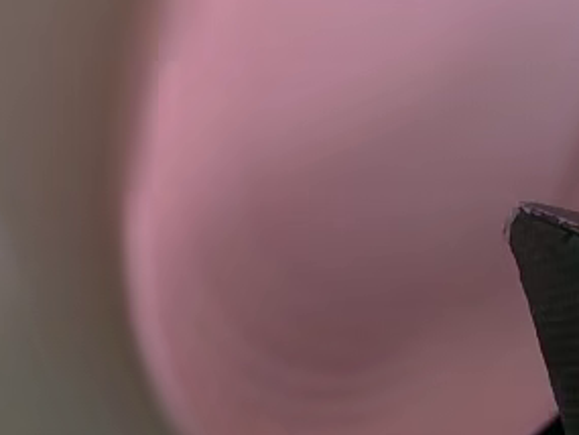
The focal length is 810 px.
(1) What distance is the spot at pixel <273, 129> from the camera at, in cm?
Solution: About 15.9 centimeters from the camera.
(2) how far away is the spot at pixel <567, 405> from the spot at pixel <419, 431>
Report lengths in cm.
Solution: I'd say 11.7 centimeters.
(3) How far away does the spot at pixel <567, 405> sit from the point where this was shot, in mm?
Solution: Maybe 97 millimeters.
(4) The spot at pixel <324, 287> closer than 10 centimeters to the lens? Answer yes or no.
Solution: no
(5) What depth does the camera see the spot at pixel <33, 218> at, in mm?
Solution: 128 millimeters from the camera.
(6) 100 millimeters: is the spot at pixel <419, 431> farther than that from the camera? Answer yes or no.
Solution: yes
